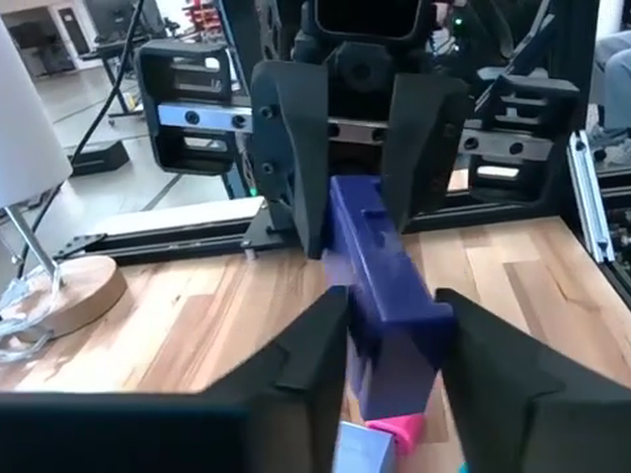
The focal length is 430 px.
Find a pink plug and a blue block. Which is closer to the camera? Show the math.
Pink plug: at (402, 427), depth ≈ 30.1 cm
Blue block: at (402, 327), depth ≈ 8.6 cm
Depths: 8.6 < 30.1
Closer to the camera: blue block
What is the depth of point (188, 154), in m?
0.201
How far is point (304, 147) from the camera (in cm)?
14.2
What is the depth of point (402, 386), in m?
0.098
